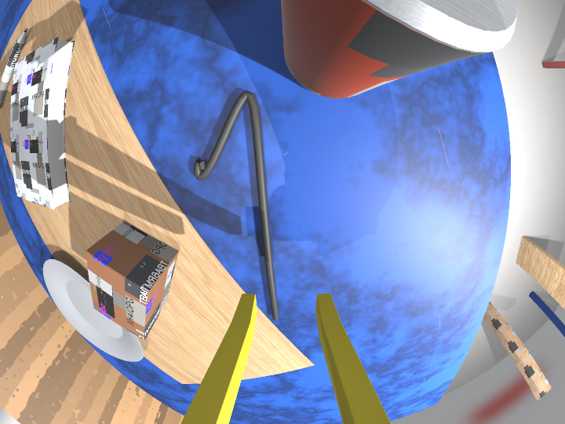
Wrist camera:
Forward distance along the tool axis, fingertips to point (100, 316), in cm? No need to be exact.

Around 6cm

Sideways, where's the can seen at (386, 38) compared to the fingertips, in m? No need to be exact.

0.02m to the right

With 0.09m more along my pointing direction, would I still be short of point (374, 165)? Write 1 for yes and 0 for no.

0

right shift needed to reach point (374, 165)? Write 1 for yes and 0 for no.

1

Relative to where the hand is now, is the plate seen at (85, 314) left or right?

Left

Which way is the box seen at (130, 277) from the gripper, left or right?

Left

